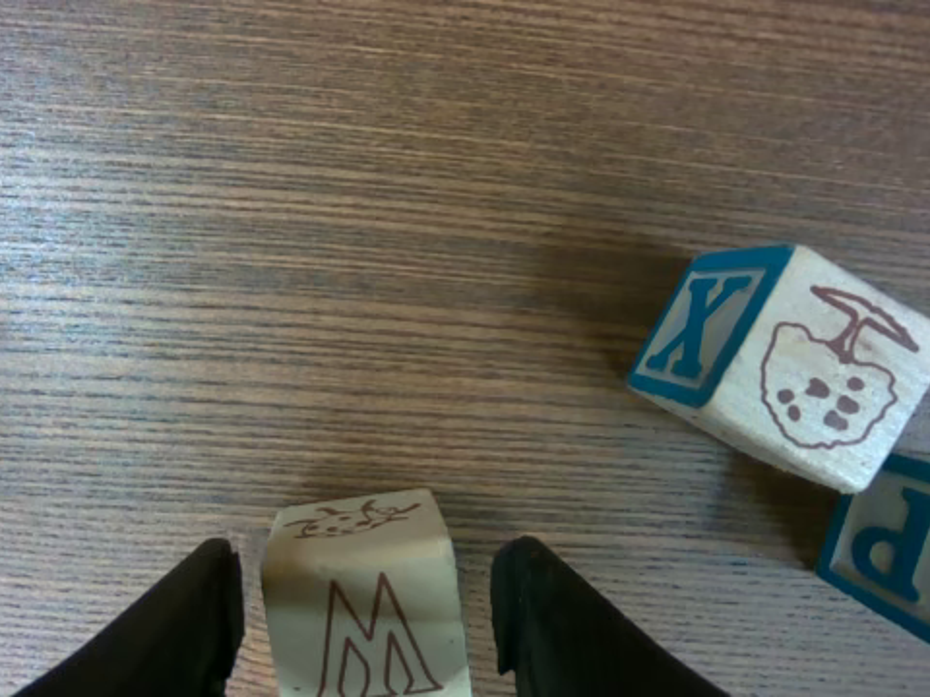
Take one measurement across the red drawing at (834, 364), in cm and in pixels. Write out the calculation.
Real size ≈ 2.4 cm
Edges: (802, 445), (862, 298)
Apparent size = √((862 - 802)² + (445 - 298)²) = 159 px
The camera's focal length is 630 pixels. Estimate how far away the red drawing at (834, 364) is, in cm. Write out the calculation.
Distance = focal length × real size / apparent size = 630 × 2.4 / 159 = 9.5 cm
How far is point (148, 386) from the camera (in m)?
0.125
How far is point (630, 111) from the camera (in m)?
0.124
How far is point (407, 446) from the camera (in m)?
0.127
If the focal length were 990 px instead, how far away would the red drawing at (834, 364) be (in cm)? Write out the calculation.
Distance = focal length × real size / apparent size = 990 × 2.4 / 159 = 14.9 cm
